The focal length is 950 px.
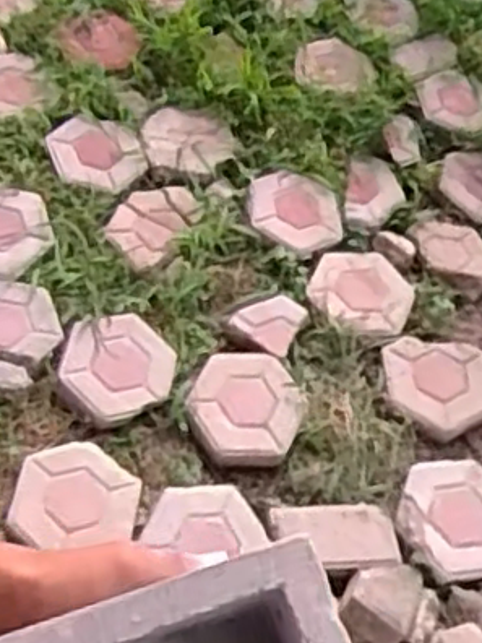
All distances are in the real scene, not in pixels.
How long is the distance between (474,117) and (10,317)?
1.19 metres

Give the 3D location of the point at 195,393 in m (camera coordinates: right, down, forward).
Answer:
(-0.083, 0.125, 1.730)

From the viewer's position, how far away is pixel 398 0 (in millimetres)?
2370

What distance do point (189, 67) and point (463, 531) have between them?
112.7 cm

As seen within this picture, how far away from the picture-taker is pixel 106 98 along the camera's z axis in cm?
200.6

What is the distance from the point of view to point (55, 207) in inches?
72.91

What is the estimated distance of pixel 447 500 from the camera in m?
1.70

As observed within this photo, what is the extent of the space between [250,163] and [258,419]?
1.916ft

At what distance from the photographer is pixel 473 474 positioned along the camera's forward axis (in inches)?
68.06

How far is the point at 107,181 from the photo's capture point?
1.92 meters

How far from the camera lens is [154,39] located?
2.12 meters

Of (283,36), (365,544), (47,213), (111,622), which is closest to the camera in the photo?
(111,622)

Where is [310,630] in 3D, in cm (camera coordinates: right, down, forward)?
(3.3, 14.8, 48.5)

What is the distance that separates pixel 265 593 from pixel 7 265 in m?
1.37

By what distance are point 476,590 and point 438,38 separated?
1329mm

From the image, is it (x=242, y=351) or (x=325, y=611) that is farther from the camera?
(x=242, y=351)

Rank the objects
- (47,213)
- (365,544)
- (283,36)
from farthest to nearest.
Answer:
1. (283,36)
2. (47,213)
3. (365,544)

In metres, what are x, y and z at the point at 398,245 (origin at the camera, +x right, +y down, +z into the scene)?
(0.328, -0.161, 1.993)

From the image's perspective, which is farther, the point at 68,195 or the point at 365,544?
the point at 68,195

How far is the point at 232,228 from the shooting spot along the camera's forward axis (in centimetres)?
193.3

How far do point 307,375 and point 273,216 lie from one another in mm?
358

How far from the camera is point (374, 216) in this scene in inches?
79.56

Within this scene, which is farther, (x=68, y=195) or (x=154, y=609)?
(x=68, y=195)
